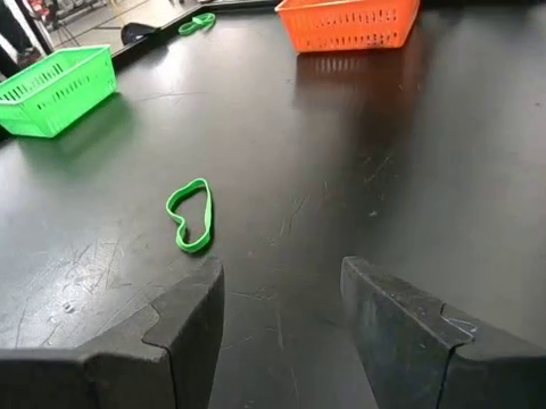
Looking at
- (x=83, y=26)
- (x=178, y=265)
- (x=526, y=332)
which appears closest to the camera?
(x=526, y=332)

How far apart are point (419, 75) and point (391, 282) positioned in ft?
1.051

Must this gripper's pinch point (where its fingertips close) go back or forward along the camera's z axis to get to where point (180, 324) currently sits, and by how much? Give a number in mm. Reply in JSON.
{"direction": "back", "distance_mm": 45}

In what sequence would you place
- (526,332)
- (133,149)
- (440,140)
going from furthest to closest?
(133,149) → (440,140) → (526,332)

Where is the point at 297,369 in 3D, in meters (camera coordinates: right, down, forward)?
(0.011, 0.077, 0.172)

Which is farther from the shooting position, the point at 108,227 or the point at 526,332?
the point at 108,227

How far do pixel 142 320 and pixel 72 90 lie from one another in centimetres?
45.8

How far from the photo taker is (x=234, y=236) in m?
0.245

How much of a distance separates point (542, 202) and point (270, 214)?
15.9 cm

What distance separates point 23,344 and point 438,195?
271 millimetres

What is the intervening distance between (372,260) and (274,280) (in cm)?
5.6

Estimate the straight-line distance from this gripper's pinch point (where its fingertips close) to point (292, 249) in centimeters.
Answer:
11.7

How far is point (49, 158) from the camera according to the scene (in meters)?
0.393

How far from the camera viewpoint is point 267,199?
266 mm

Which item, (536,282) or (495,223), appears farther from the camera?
(495,223)

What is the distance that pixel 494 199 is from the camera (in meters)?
0.224

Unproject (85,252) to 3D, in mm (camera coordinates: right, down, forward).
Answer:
(-139, 36, 264)

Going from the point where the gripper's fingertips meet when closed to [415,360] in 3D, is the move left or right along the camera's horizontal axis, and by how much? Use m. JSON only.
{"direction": "right", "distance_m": 0.023}

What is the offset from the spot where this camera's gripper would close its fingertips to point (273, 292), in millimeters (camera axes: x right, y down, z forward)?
(-3, 29, 96)

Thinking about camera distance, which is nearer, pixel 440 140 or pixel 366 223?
pixel 366 223

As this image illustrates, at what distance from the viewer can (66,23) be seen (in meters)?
3.629

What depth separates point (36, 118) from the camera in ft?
1.332

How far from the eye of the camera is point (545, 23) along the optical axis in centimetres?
37.9

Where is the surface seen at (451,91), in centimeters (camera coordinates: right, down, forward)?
(15.1, -9.6, 32.2)

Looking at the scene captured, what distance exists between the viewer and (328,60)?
1.381ft

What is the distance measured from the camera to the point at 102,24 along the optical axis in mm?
3908

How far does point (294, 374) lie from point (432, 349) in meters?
0.121
